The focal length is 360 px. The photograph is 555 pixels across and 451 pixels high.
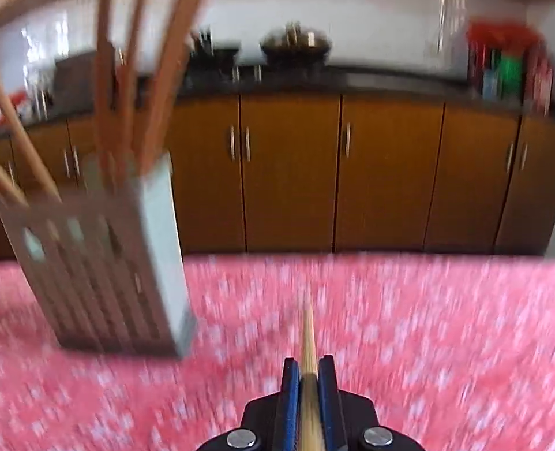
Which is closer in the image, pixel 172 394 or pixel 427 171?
pixel 172 394

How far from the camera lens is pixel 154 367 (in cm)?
24.4

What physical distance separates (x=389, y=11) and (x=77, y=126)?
5.185ft

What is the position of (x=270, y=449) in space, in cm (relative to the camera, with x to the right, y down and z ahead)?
(-0.3, 5.2, 7.1)

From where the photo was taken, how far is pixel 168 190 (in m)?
0.231

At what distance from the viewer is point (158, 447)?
180 millimetres

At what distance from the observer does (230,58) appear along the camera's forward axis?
142.8 centimetres

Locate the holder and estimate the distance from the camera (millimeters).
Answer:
(108,279), 230 millimeters

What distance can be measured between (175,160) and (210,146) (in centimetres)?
15.7

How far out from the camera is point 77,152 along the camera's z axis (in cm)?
134.5

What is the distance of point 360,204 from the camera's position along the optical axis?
143.9cm

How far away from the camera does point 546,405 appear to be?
0.185 metres

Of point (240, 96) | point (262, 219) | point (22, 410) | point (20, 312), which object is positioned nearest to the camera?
point (22, 410)

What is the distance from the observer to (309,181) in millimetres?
1400

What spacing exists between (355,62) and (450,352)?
5.767ft

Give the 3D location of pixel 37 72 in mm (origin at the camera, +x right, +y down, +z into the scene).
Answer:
(-1402, -946, 1598)

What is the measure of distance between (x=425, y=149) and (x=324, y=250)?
60.8 cm

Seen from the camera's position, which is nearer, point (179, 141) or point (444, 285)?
point (444, 285)
